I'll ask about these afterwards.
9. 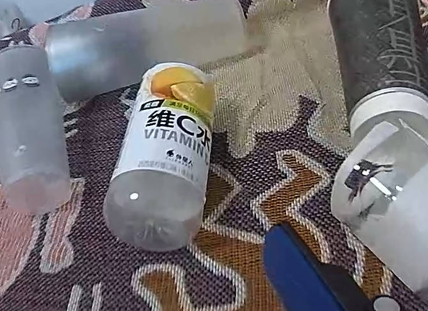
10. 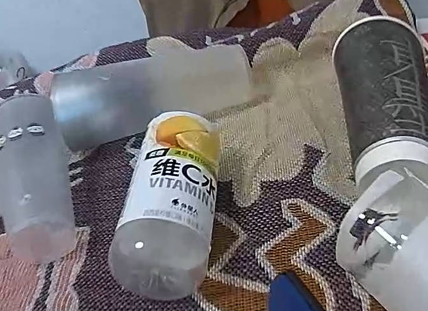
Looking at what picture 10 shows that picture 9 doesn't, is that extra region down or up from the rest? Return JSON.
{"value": "up"}

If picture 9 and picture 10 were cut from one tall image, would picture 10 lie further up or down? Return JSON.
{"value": "up"}

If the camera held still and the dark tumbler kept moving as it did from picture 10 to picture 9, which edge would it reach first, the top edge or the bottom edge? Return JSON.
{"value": "the top edge"}

